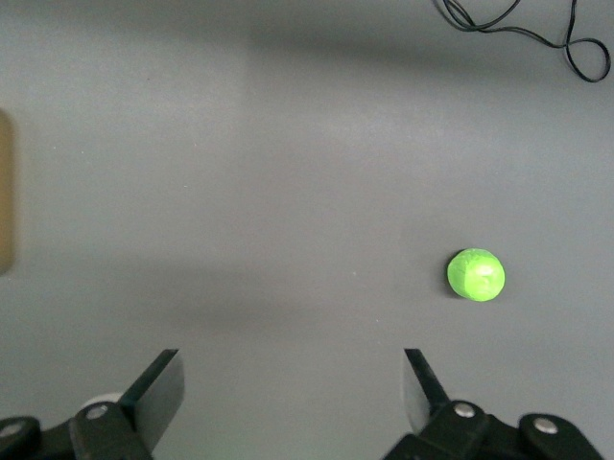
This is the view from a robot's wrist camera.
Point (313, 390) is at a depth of 0.611 meters.
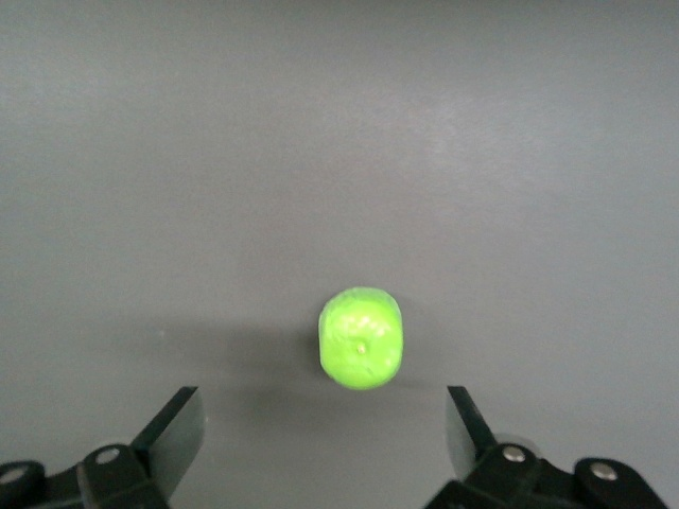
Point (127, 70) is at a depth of 0.340 meters.
